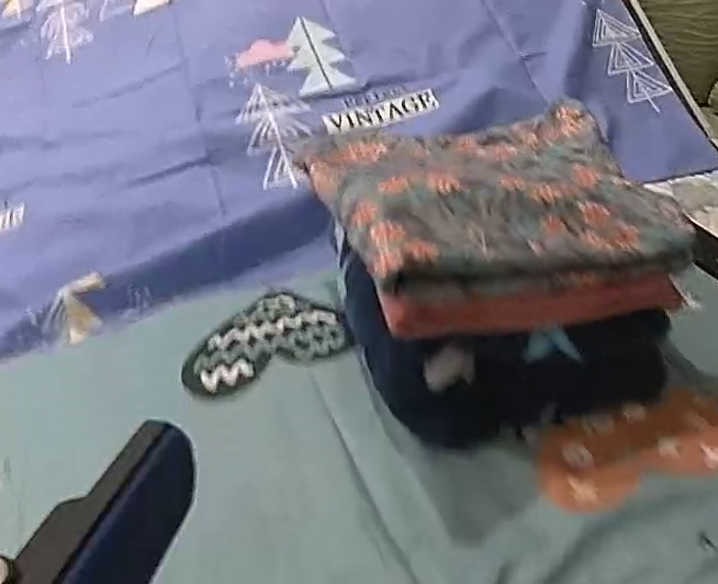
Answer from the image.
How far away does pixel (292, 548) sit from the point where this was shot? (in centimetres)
36 centimetres, roughly.
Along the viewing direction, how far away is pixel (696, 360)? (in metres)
Around 0.46 metres.
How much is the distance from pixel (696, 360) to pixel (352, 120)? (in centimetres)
Best guess: 60 centimetres.
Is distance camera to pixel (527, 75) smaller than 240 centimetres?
Yep
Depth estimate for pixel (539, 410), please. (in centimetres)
It's roughly 41 centimetres from the lens.
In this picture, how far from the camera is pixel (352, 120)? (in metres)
About 0.91 metres.
